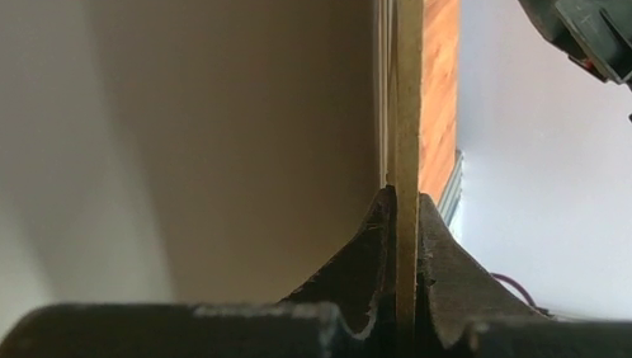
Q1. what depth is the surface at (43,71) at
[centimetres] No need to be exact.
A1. 15 centimetres

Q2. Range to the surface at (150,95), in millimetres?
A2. 190 millimetres

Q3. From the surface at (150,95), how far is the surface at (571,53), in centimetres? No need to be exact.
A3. 33 centimetres

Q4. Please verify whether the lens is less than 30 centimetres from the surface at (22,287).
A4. yes

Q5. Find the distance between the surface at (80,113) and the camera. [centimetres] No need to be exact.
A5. 17 centimetres

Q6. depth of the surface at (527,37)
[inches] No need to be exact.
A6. 26 inches

